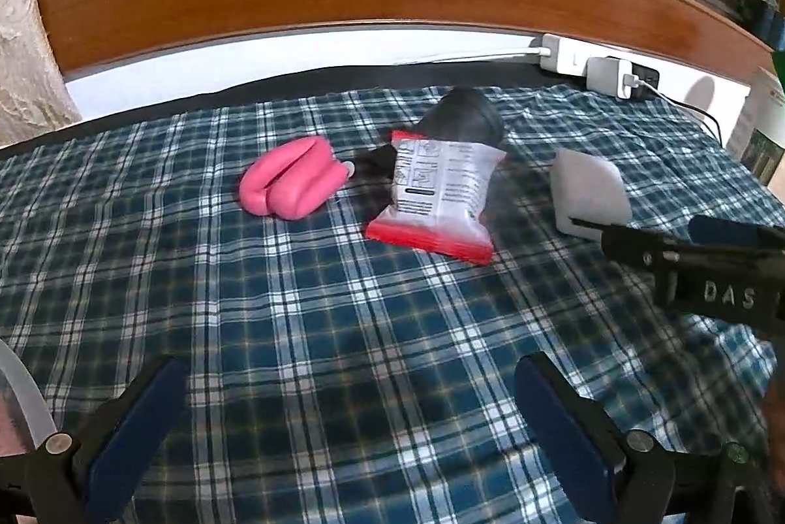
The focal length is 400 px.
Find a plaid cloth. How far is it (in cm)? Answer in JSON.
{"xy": [351, 468], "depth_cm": 12.3}
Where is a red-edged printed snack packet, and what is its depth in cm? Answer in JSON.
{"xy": [442, 179], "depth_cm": 19.0}
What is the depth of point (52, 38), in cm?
24.8
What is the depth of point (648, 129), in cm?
32.3
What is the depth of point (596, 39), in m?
0.380
